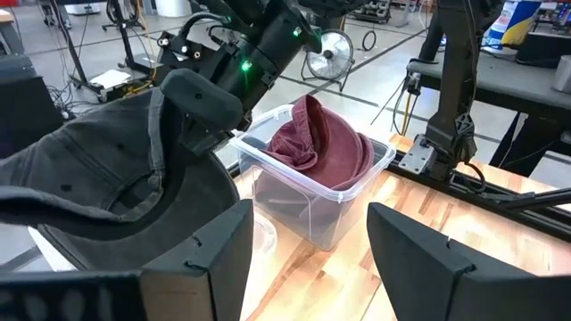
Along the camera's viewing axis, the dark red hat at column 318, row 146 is 0.526 metres out.
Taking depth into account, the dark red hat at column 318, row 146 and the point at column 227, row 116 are 0.300 metres apart.
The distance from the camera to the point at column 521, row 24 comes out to 0.921 metres.
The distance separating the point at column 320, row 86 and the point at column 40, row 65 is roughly 3.186 metres.
